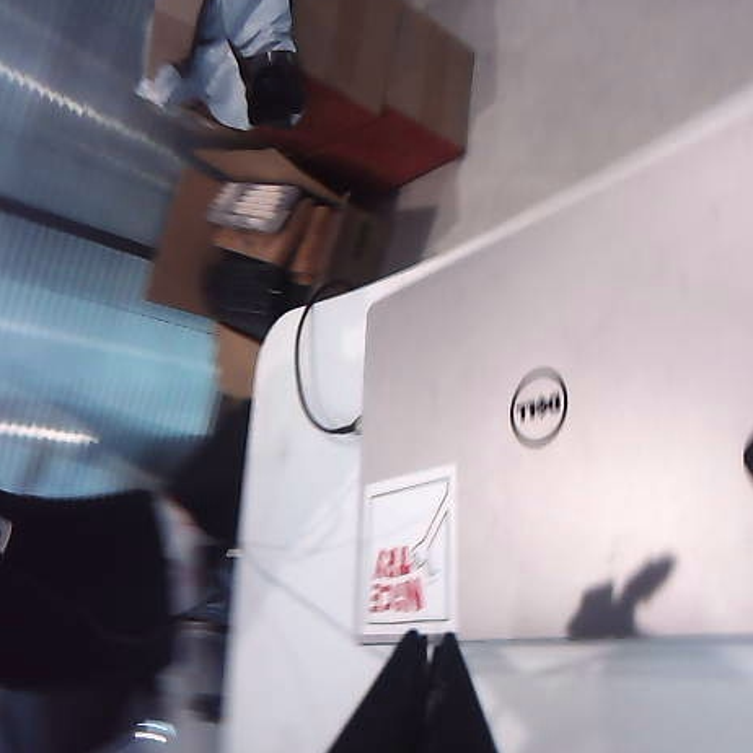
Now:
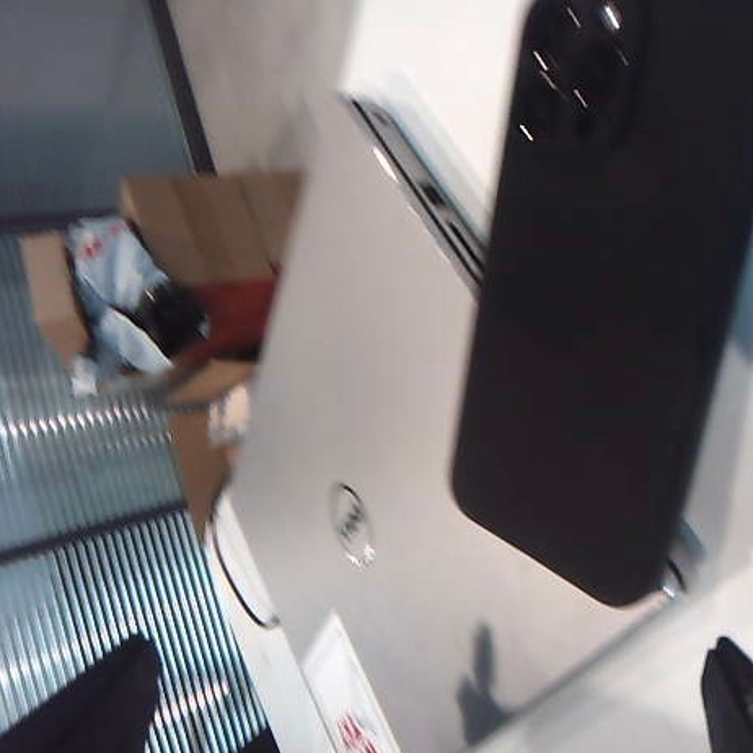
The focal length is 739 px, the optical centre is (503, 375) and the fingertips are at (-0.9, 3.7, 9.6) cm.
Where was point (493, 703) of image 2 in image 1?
[630, 619]
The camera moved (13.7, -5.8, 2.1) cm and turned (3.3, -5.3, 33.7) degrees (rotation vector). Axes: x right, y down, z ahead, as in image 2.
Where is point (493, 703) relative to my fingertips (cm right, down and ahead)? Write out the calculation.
In image 1: (630, 619)
Lens distortion: small
With the camera's turn undone = (630, 619) rotated by (-3.3, 5.3, -33.7) degrees = (834, 535)
Shift in x = 834 - 493 = 341 px
Pixels from centre = 834 - 503 = 331 px
Depth = (focal length * move right - pixels from centre * move ahead) / shift = (739 * 13.7 - 331 * 2.1) / 341 = (10124.3 - 695.1) / 341 = 9429.2 / 341 = 27.7 cm
Right of the camera = (x - centre x) * depth / focal length = (493 - 503) * 27.7 / 739 = -0.4 cm
Down from the camera = (y - centre y) * depth / focal length = (703 - 375) * 27.7 / 739 = 12.3 cm
Offset = (right, down, depth) - fingertips = (-0.4, 12.3, 27.7) - (-0.9, 3.7, 9.6) = (0.5, 8.6, 18.1) cm
Between the fingers? no
